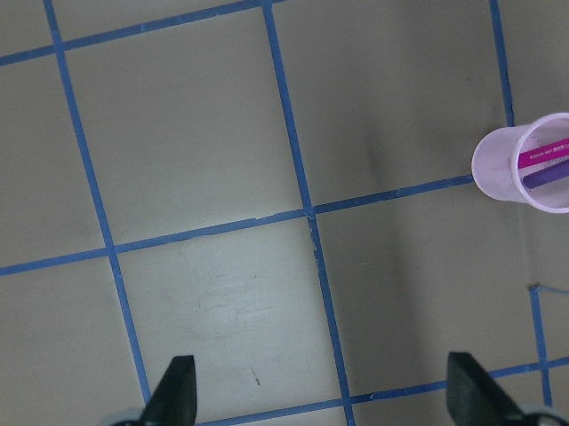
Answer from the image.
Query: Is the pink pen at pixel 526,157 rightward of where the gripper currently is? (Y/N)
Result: Y.
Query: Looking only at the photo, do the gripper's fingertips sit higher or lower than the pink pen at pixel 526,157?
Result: Lower.
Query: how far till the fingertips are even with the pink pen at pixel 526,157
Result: Around 26.6 centimeters.
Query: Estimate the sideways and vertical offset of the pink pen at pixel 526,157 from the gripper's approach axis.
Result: 23.1 centimeters right, then 8.8 centimeters up.
